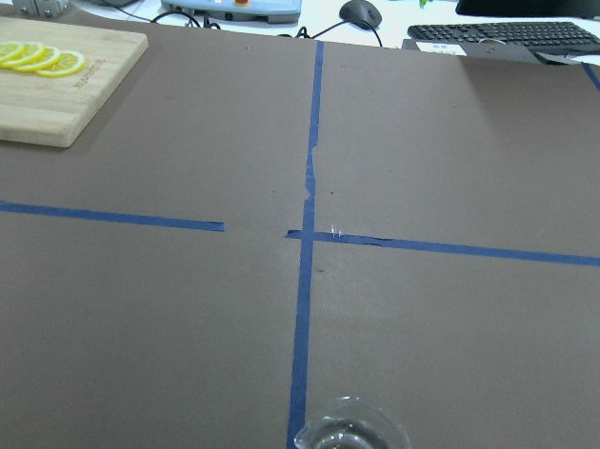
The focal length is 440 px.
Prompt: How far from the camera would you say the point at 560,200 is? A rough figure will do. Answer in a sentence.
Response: The depth is 44 cm.

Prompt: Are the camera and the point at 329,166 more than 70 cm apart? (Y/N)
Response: N.

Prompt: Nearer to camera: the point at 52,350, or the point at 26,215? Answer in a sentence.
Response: Pretty sure it's the point at 52,350.

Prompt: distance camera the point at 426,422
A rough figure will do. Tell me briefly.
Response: Somewhere near 27 cm.

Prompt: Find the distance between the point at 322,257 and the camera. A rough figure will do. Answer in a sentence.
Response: That's 36 cm.

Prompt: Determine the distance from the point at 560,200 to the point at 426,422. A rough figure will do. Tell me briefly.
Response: Looks like 29 cm.

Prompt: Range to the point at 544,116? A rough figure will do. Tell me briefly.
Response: Estimated at 56 cm.

